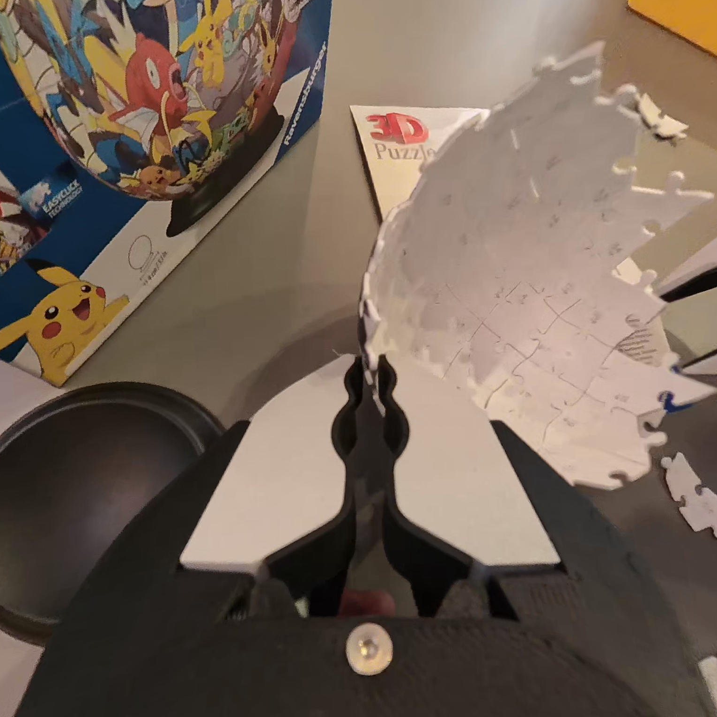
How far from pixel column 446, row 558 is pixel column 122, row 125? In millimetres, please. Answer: Around 142 millimetres.
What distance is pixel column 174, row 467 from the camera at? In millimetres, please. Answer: Around 135 millimetres.
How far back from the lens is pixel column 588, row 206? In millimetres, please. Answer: Around 147 millimetres.
